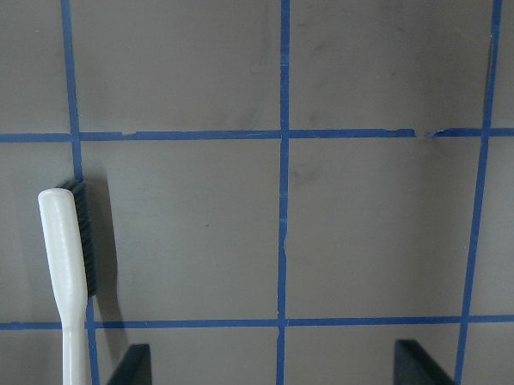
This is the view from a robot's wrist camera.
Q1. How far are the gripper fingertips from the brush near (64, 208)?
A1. 0.336 m

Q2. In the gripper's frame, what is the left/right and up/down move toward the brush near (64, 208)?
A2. 0.201 m left; 0.032 m up

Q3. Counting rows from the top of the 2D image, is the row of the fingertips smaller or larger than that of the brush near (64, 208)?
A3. larger

